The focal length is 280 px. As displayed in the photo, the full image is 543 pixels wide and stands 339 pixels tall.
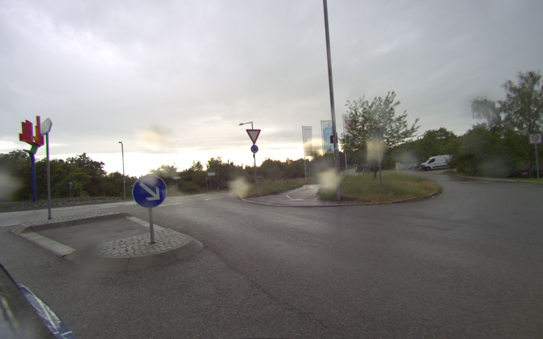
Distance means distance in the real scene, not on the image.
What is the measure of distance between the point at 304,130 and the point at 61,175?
38838 millimetres

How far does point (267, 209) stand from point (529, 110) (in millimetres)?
43551

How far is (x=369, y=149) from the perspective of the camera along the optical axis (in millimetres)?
22701

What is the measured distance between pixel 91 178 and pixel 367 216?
54.1 metres

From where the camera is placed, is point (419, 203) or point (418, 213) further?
point (419, 203)

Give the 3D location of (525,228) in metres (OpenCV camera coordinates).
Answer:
(5.66, 1.29, 6.19)

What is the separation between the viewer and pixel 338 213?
335 inches

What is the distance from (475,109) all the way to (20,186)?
68.5 m

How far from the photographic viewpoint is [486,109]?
37.3m

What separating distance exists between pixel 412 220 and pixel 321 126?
29.1 metres

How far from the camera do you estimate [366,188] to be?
11.3 m

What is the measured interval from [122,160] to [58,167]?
11864 millimetres

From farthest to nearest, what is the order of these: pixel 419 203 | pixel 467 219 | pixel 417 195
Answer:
pixel 417 195 → pixel 419 203 → pixel 467 219

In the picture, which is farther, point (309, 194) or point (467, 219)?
point (309, 194)

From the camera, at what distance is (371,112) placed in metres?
22.7

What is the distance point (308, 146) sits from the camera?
127 feet

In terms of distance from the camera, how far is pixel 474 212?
7885 millimetres

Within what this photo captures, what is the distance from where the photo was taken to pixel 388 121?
76.9 feet

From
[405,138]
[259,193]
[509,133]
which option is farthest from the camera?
[509,133]

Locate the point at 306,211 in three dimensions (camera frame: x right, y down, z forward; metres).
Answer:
(1.26, 1.33, 9.03)

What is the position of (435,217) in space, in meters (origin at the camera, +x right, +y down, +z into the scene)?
(4.27, 1.22, 7.16)

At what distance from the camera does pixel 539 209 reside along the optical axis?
7.75 m

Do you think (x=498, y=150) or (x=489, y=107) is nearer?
(x=498, y=150)
